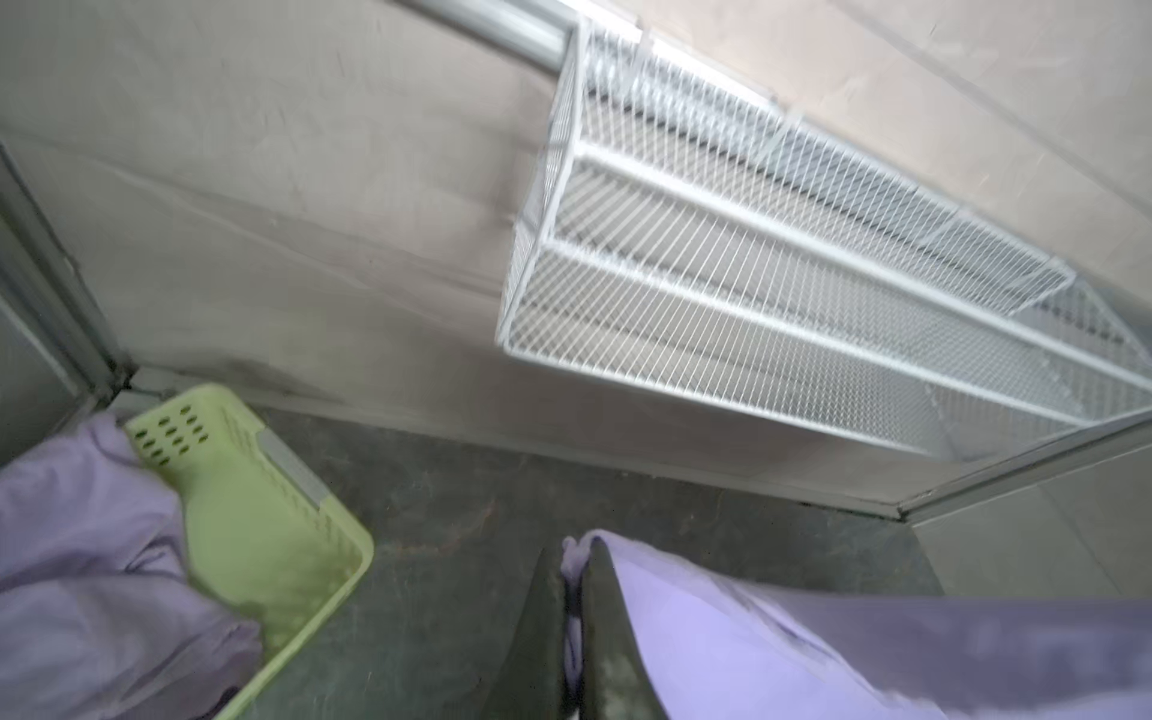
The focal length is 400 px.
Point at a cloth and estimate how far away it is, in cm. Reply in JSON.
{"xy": [117, 643], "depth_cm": 26.9}
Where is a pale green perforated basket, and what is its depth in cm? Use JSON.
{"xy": [278, 546], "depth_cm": 36.4}
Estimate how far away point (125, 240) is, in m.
0.321
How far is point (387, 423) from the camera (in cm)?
47.2
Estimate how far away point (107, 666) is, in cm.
25.9
